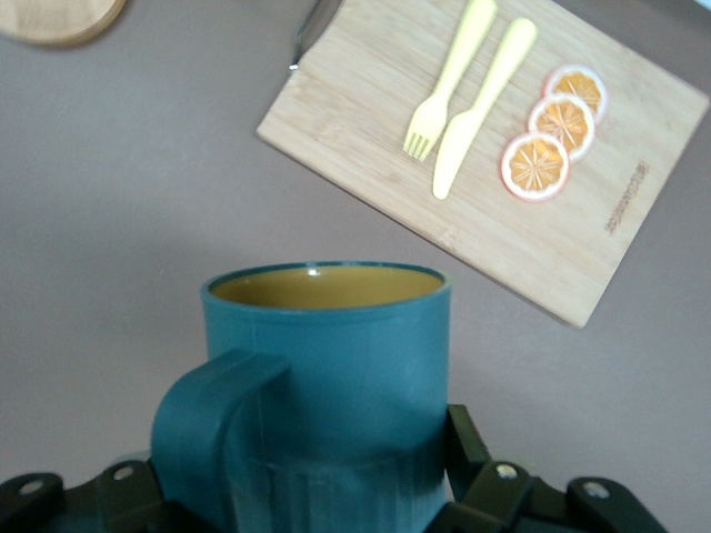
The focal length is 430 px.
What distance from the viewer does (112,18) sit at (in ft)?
1.221

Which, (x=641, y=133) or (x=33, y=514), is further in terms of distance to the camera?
(x=641, y=133)

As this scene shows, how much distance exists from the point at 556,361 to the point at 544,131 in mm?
202

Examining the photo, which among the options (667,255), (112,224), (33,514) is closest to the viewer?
(33,514)

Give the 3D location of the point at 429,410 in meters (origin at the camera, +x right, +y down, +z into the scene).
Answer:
(0.019, 0.037, 0.114)

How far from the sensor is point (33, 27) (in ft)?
1.186

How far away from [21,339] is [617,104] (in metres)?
0.552

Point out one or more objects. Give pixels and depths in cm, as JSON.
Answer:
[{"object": "cup", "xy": [323, 389], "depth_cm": 9.7}]

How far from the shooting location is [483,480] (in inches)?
4.21

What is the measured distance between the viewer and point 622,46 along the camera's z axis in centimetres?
38.1

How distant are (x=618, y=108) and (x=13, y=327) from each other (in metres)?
0.555

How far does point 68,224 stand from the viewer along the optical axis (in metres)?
0.365

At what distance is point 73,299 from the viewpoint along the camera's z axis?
363 mm

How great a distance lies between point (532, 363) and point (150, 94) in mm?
411

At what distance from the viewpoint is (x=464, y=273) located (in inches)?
15.05

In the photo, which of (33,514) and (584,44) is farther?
(584,44)

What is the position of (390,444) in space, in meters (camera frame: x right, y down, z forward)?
(0.008, 0.042, 0.105)

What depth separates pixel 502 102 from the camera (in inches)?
14.62
